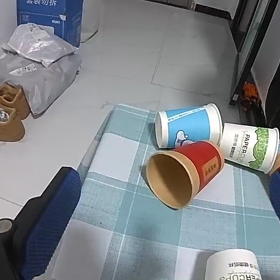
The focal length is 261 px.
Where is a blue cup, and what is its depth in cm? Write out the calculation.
Location: (189, 124)
Edge pixels: (155, 129), (223, 123)
Size in the image = sqrt((223 - 155)^2 + (129 - 123)^2) = 68 px
True size: about 9.0 cm
Distance from the camera = focal length * true size / size in the image = 261 * 9.0 / 68 = 34.5 cm
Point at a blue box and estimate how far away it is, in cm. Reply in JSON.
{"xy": [50, 10], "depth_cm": 101.1}
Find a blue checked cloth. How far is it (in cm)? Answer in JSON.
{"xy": [132, 238], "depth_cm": 24.4}
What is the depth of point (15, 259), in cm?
5.6
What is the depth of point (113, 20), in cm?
172.7
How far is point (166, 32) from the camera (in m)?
1.746
